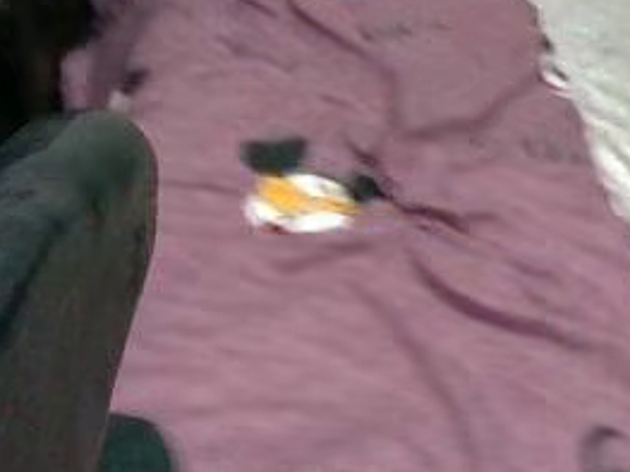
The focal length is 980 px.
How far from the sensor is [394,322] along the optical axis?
0.620 metres

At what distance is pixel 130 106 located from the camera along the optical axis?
85.4 cm

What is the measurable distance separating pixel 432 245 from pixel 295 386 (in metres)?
0.161

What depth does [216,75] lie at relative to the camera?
866 millimetres

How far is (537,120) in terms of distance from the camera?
2.729ft

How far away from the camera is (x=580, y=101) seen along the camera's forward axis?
914 mm

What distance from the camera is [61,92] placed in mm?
1187

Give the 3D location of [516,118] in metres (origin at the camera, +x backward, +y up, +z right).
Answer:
(-0.831, 0.102, 0.175)

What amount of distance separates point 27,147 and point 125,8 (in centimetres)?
107.9

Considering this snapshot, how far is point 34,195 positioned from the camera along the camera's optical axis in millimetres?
78

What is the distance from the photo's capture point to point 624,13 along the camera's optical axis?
110.2 cm

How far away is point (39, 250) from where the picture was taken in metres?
0.072

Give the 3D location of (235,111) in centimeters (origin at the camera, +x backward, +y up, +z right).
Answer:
(-81.9, 10.5, -6.6)

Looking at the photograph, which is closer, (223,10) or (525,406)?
(525,406)

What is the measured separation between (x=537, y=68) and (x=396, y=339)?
405mm

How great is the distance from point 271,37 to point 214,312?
0.382 m

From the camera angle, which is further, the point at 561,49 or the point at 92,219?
the point at 561,49

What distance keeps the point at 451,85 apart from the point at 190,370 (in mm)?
403

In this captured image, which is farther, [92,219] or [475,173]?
[475,173]

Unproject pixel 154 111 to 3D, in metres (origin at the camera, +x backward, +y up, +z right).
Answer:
(-0.829, 0.106, -0.135)

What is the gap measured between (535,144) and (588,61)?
24.6 cm

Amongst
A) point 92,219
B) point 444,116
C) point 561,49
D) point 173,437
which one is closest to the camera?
point 92,219

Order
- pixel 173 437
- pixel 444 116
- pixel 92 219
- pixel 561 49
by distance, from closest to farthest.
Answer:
pixel 92 219
pixel 173 437
pixel 444 116
pixel 561 49
